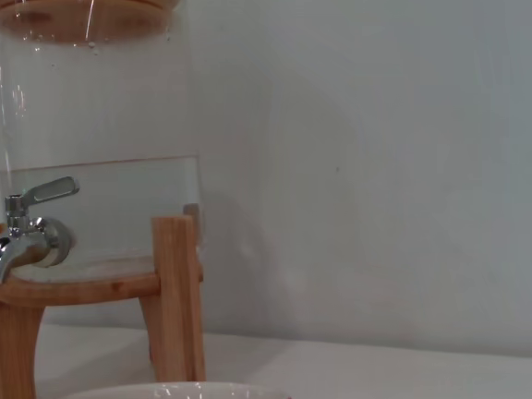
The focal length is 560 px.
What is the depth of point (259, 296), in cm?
55.9
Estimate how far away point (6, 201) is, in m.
0.348
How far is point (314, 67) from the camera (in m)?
0.509
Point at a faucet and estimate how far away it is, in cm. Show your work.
Pixel: (40, 241)
Endpoints: (16, 195), (40, 266)
Apparent span = sqrt((40 - 16)**2 + (266 - 195)**2) = 75 px
Actual span ~ 5.0 cm
Distance from the camera = focal length * actual span / apparent span = 560 * 5.0 / 75 = 37.3 cm
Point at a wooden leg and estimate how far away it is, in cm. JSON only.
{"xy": [1, 331], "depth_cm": 41.4}
